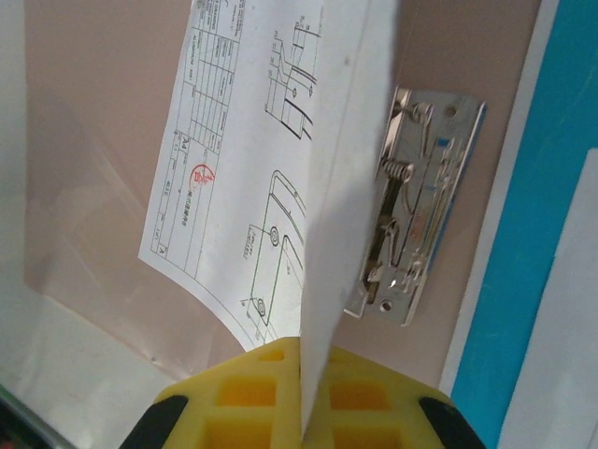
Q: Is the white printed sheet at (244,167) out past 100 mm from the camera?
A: yes
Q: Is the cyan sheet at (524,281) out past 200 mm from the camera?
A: no
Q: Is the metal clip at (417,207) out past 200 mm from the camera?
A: no
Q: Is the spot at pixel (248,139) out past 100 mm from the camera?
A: yes
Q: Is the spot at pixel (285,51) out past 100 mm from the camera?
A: yes
